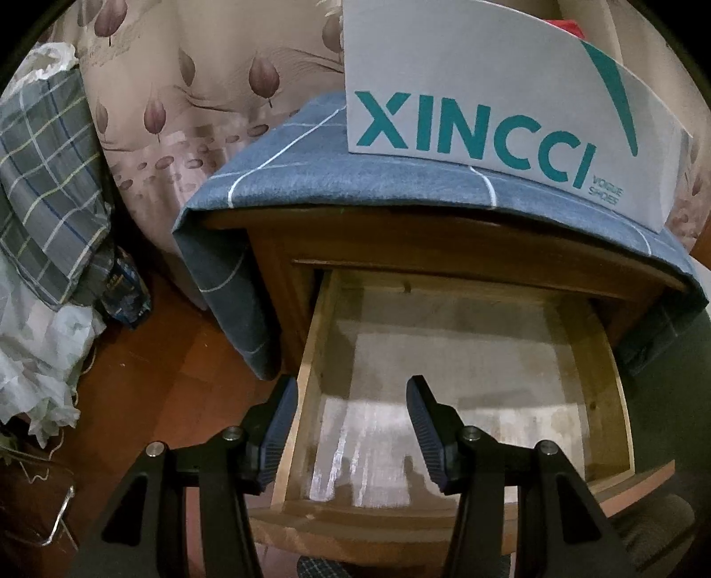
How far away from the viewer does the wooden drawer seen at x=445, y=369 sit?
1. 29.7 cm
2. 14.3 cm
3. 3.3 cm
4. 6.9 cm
1
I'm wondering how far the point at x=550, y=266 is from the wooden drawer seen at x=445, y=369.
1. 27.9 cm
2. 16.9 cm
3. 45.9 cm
2
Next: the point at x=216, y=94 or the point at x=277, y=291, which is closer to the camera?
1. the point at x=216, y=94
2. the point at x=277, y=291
2
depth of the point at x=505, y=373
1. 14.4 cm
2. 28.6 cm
2
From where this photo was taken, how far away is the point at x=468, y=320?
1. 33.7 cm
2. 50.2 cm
1
